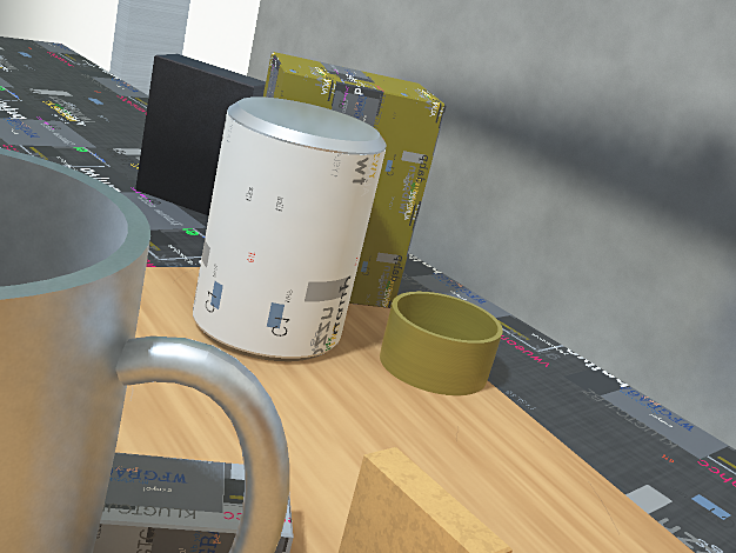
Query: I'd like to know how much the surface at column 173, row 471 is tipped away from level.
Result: 0 degrees.
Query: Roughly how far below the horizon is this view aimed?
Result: 21 degrees.
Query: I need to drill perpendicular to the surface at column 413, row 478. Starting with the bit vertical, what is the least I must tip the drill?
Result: 0 degrees.
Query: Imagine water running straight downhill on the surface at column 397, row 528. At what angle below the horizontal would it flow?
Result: 90 degrees.
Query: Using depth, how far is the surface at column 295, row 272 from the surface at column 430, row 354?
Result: 76 mm.
